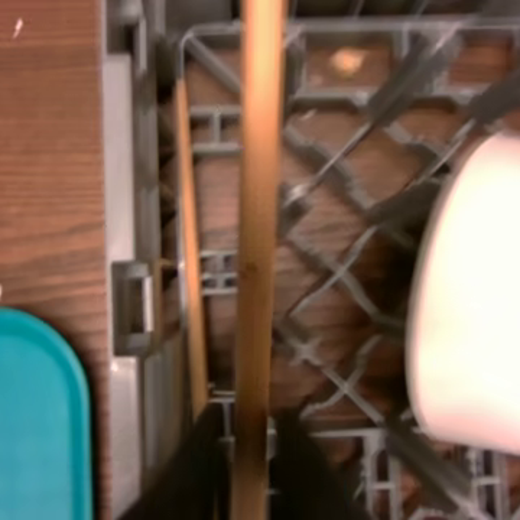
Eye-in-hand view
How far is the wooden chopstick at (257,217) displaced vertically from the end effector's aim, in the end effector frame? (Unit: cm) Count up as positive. +4.2
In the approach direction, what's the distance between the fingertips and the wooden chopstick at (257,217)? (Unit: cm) 1.1
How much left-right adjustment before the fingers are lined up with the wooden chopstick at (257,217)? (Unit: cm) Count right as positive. +0.2
